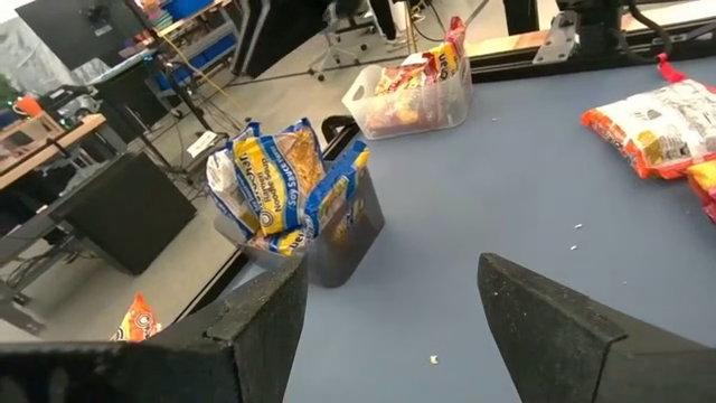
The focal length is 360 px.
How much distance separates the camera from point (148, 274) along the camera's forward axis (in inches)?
93.38

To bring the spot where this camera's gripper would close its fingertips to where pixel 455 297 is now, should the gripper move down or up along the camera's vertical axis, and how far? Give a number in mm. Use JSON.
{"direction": "down", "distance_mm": 69}

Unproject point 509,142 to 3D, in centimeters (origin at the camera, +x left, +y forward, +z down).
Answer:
(-19.9, 48.5, -8.4)

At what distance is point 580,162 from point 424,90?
0.784 feet

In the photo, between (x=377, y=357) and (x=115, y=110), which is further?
(x=115, y=110)

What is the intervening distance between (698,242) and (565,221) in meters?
0.099

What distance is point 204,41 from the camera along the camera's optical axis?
4.694 meters

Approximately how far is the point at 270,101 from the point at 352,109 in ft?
12.045

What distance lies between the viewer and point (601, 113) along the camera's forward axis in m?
0.402

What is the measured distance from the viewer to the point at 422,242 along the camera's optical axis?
1.367 feet

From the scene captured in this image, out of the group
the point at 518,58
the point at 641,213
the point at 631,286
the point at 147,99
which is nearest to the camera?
the point at 631,286

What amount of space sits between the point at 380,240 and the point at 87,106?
10.484ft

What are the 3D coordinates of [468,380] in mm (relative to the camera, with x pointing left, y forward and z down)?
(-85, 287, 139)

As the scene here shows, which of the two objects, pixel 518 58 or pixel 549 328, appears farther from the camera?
pixel 518 58

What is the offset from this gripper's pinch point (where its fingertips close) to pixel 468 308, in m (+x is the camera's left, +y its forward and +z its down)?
(-0.088, 0.223, 0.076)

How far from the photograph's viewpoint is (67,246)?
2.599 metres

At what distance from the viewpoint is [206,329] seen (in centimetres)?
6.2

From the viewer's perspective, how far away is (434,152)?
21.20 inches

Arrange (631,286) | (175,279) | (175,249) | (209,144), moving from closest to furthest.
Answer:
(631,286), (175,279), (175,249), (209,144)

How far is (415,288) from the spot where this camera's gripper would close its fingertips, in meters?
0.276

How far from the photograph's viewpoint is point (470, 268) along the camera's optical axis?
36.4 cm

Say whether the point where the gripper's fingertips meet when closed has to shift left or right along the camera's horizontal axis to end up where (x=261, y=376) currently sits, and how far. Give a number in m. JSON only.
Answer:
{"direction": "left", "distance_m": 0.030}

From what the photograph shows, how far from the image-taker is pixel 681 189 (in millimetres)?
331

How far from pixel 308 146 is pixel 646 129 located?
361 mm

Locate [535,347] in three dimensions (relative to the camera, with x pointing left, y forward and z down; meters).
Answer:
(-0.038, 0.078, 0.031)

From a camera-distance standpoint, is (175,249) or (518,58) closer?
(518,58)

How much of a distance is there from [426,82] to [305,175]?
0.240 metres
